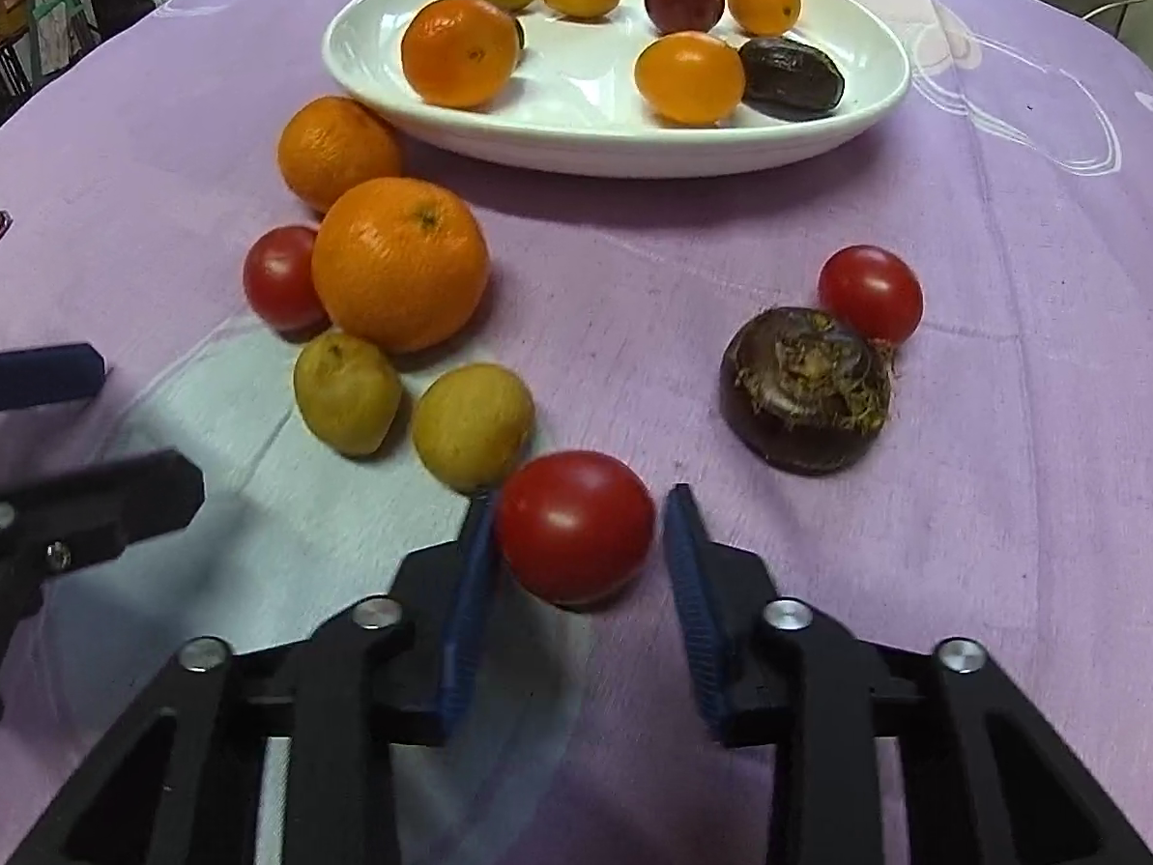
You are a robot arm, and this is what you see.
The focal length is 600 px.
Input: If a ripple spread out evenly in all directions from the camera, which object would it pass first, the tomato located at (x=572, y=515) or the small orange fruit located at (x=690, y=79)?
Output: the tomato
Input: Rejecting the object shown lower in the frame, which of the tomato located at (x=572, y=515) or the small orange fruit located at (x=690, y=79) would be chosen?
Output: the small orange fruit
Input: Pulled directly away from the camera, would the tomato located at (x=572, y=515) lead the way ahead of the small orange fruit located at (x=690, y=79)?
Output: no
